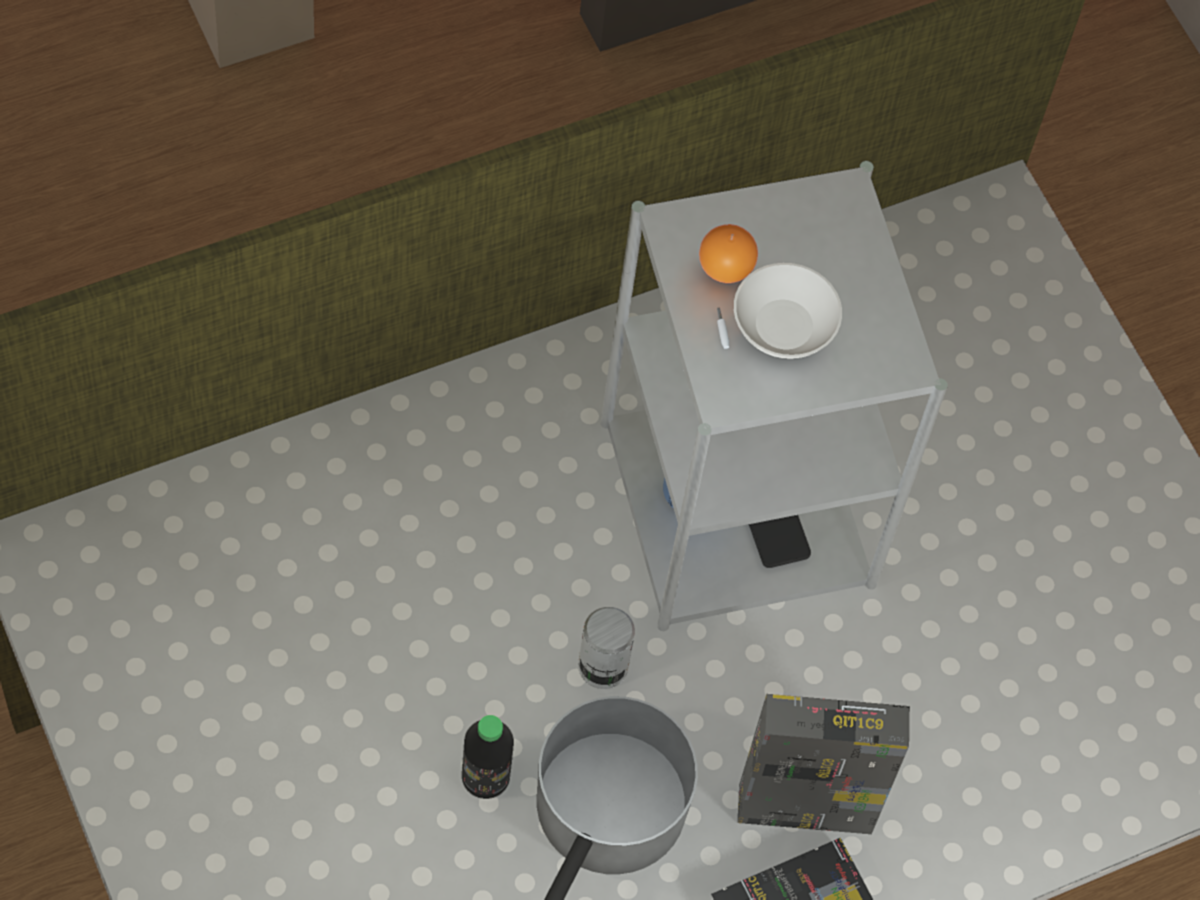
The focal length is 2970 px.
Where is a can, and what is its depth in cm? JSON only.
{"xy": [606, 647], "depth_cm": 378.7}
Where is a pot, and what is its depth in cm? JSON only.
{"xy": [613, 787], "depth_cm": 382.5}
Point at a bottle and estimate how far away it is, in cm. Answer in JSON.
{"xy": [487, 757], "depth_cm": 370.0}
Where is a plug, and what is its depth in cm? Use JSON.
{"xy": [723, 330], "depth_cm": 350.4}
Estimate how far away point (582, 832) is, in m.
3.79
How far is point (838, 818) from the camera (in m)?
3.78
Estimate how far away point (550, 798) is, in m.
3.81
